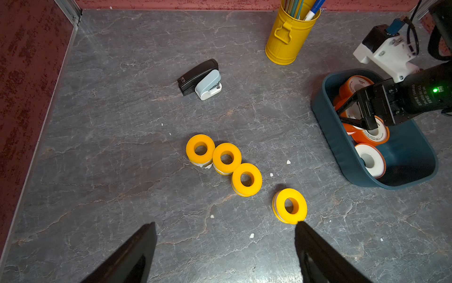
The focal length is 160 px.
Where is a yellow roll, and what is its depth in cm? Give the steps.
Location: (247, 168)
Opposite edges: (235, 191), (258, 169)
Size in pixels = √((258 - 235)² + (191 - 169)²) = 32 px
True size ≈ 6.0 cm
Depth = focal length · true size / size in pixels = 160 · 6.0 / 32 = 30.0 cm
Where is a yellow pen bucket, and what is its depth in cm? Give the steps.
Location: (291, 30)
Opposite edges: (272, 27), (305, 39)
Size in pixels = √((305 - 272)² + (39 - 27)²) = 35 px
True size ≈ 8.3 cm
Depth = focal length · true size / size in pixels = 160 · 8.3 / 35 = 37.9 cm
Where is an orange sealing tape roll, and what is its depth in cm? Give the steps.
Location: (200, 139)
Opposite edges: (196, 165), (203, 134)
Size in pixels = √((203 - 196)² + (165 - 134)²) = 32 px
True size ≈ 6.1 cm
Depth = focal length · true size / size in pixels = 160 · 6.1 / 32 = 30.5 cm
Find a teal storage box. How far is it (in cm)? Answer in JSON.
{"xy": [407, 151], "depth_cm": 33.8}
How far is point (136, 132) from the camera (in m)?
0.344
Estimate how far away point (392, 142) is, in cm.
36.0
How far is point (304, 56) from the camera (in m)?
0.460
